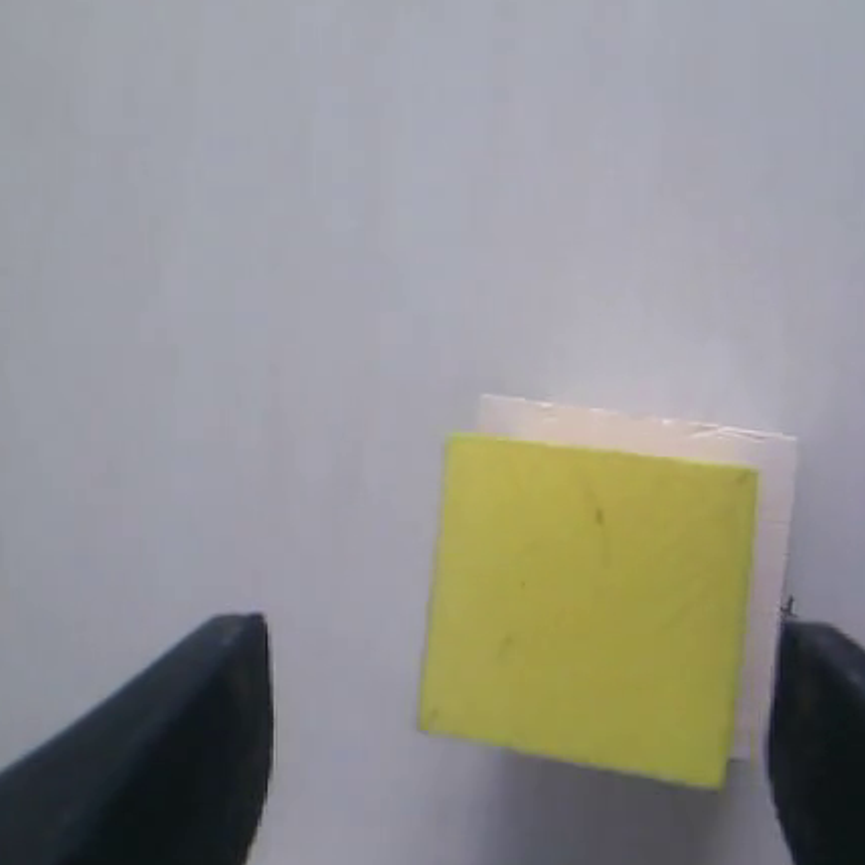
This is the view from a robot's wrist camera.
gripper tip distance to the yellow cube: 69 millimetres
